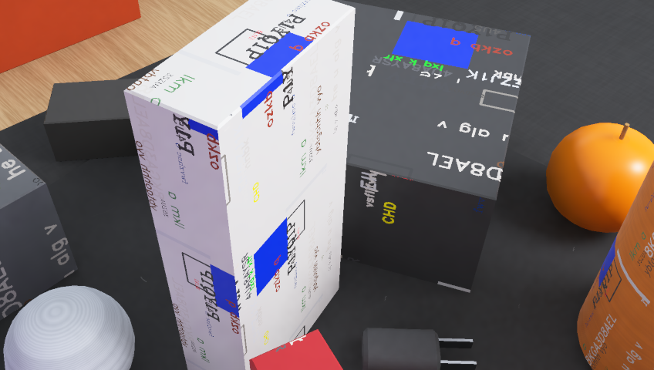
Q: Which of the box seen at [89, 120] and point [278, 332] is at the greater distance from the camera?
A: The box seen at [89, 120].
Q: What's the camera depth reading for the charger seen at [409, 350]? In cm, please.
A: Around 32.7 cm.
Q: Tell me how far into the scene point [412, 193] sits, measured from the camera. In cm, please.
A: Around 33.7 cm.
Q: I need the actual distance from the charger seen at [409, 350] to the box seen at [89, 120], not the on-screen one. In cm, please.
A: Around 24.6 cm.
